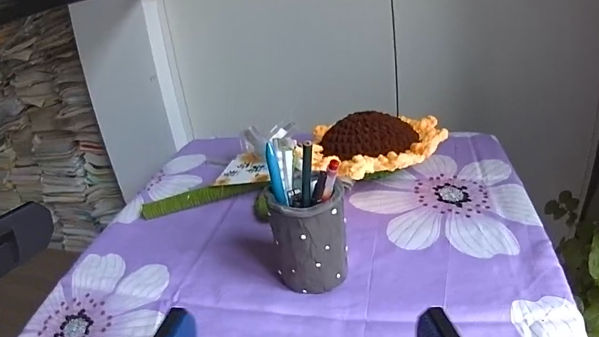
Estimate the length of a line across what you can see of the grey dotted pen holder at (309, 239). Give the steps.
True size ≈ 6.5 cm
Opposite edges: (273, 240), (345, 235)
Size in pixels = √((345 - 273)² + (240 - 235)²) = 72 px
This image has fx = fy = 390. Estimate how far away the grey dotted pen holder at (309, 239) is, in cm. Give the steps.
Depth = focal length · true size / size in pixels = 390 · 6.5 / 72 = 35.2 cm
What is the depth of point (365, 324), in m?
0.337
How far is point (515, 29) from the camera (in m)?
0.702
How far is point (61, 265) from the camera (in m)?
1.301
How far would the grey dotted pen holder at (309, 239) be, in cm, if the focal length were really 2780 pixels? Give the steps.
Depth = focal length · true size / size in pixels = 2780 · 6.5 / 72 = 251.0 cm
